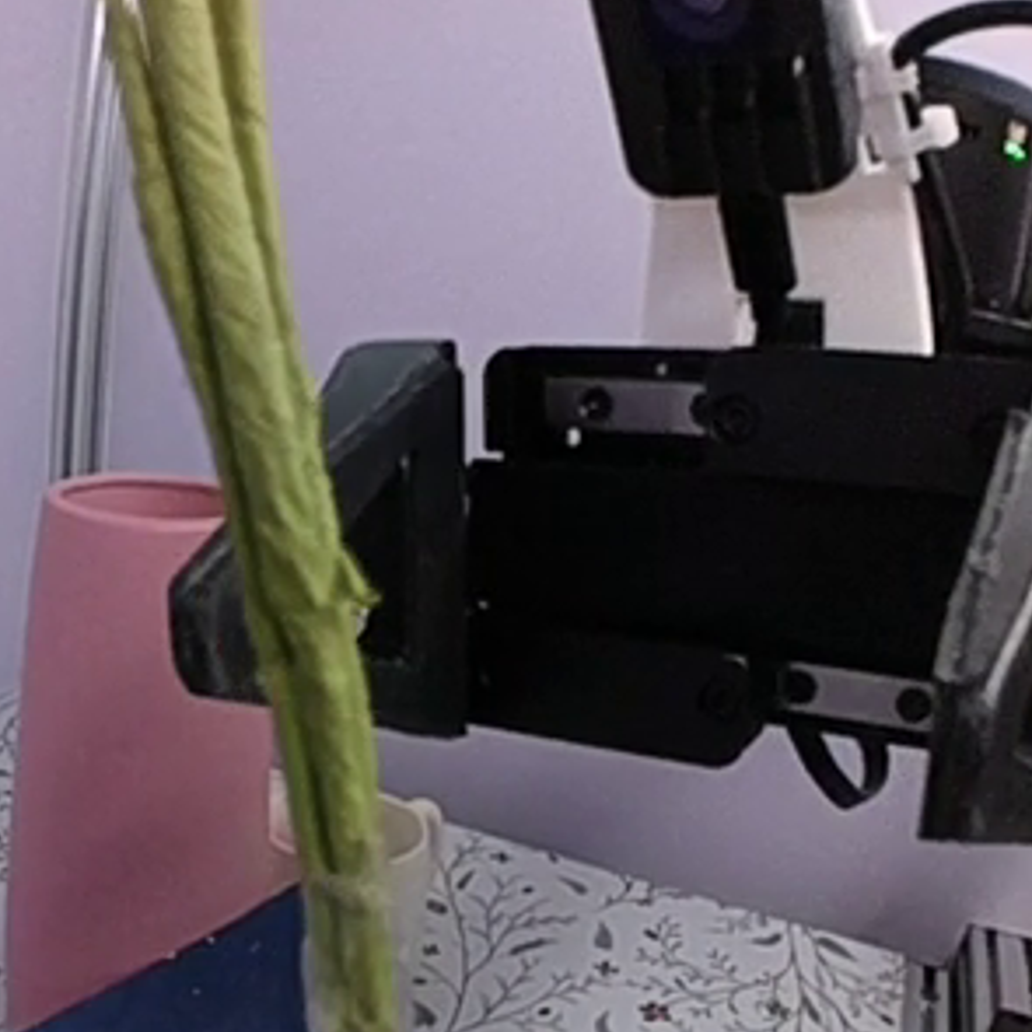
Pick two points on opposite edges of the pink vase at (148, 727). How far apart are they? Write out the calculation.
Actual size ~ 19.5 cm
Edge pixels: (148, 477), (148, 963)
Apparent size = 963 - 477 = 486 px
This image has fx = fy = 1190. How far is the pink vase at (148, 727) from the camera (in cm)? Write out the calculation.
Distance from the camera = focal length * actual size / apparent size = 1190 * 19.5 / 486 = 47.7 cm
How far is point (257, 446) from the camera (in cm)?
6.6
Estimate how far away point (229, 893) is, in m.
0.48
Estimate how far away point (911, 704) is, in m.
0.17
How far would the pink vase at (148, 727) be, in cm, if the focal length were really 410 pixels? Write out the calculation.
Distance from the camera = focal length * actual size / apparent size = 410 * 19.5 / 486 = 16.5 cm
